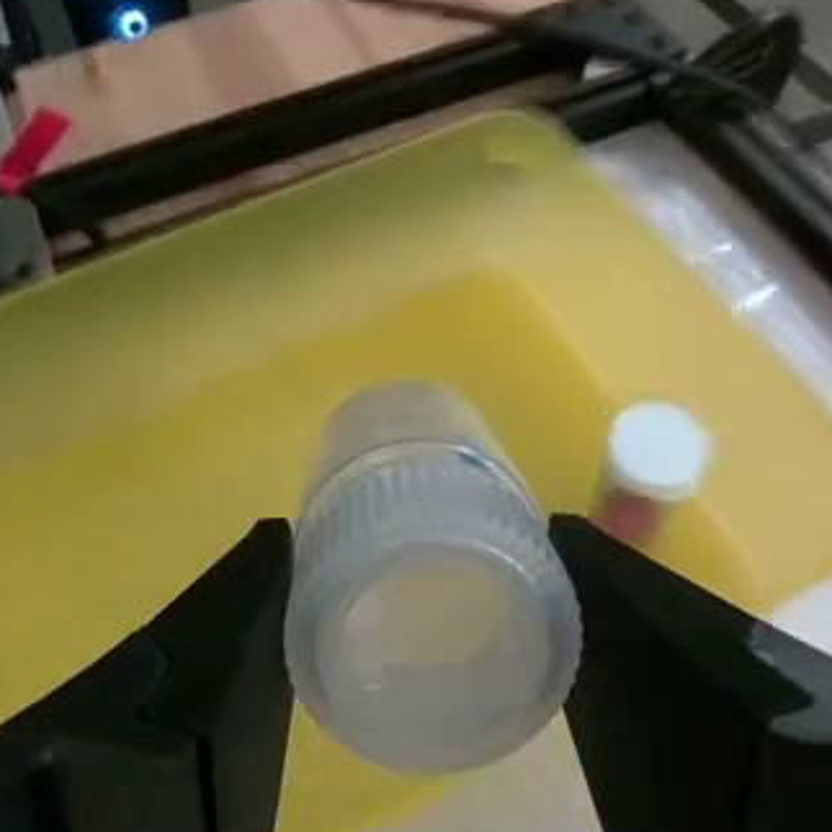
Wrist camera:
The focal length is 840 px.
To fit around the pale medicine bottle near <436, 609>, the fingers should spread 30 mm.
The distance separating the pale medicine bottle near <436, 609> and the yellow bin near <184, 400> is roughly 232 mm.
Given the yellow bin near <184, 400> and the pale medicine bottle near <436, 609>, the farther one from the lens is the yellow bin.
